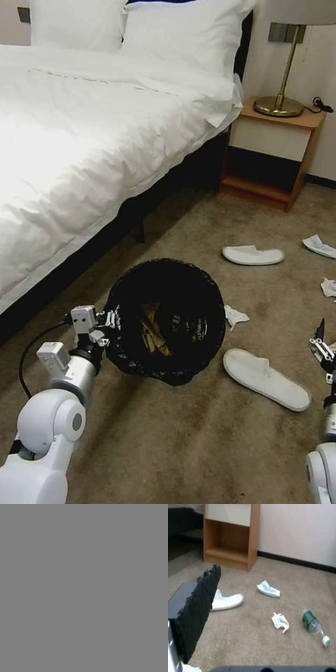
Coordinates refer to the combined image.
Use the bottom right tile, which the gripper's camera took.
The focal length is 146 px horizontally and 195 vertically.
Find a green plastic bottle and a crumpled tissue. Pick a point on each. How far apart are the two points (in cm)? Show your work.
Green plastic bottle: at (314, 624), depth ≈ 69.9 cm
Crumpled tissue: at (280, 621), depth ≈ 73.3 cm
Difference across the image ≈ 15.7 cm
Depth difference = 73.3 − 69.9 = 3.4 cm
Total distance = √(difference across the image² + depth difference²) = √(15.7² + 3.4²) = 16.1 cm
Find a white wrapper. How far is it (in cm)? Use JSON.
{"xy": [269, 589], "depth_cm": 95.8}
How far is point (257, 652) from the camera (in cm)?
58.2
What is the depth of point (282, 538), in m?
1.491
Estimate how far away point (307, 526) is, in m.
1.432
